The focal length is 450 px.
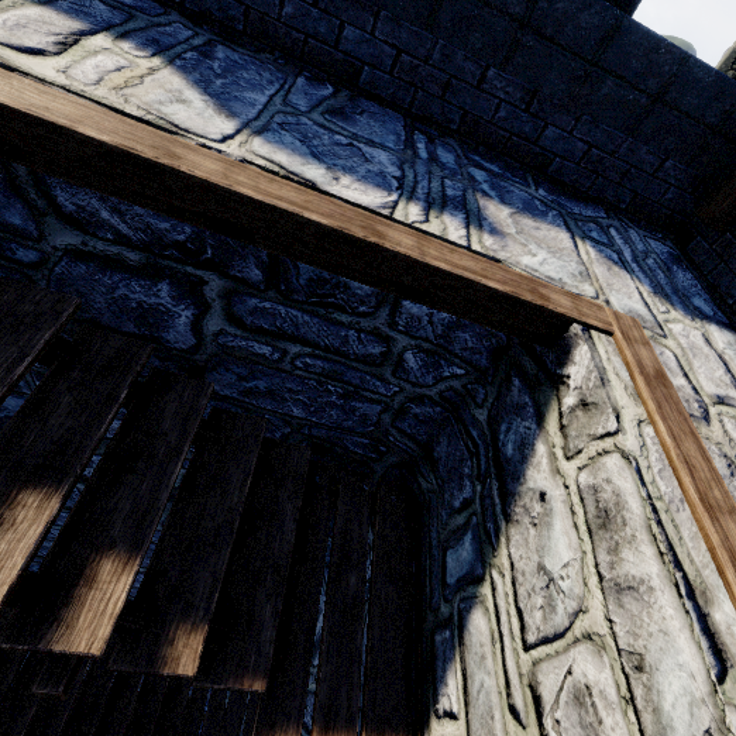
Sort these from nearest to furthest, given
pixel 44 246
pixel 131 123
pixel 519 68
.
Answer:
pixel 131 123
pixel 44 246
pixel 519 68

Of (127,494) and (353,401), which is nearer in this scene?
(127,494)

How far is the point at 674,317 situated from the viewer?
2.56m

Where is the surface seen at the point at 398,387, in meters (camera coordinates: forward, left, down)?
(2.98, -0.21, 0.13)

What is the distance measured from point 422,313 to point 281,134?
1147 millimetres

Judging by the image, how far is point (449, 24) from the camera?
9.09 feet

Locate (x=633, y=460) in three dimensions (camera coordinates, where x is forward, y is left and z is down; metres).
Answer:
(1.57, -0.97, 0.34)

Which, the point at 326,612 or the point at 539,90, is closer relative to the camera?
the point at 326,612

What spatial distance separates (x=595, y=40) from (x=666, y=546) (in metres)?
2.98

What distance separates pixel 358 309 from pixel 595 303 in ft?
4.08

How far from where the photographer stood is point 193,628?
6.74ft

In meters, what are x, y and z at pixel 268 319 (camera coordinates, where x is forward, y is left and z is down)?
(2.65, 0.56, -0.28)

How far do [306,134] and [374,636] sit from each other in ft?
9.23

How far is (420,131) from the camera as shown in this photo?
308 cm

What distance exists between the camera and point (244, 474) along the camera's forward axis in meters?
2.61

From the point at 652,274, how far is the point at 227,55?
9.73 feet

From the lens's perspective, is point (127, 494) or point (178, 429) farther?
point (178, 429)

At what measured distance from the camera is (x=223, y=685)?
210 cm

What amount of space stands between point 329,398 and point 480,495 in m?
1.20

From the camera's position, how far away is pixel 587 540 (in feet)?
5.43

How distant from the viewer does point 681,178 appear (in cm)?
327

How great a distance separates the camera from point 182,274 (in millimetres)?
2470

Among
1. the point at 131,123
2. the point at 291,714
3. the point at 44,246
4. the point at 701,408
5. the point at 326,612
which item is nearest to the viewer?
the point at 131,123
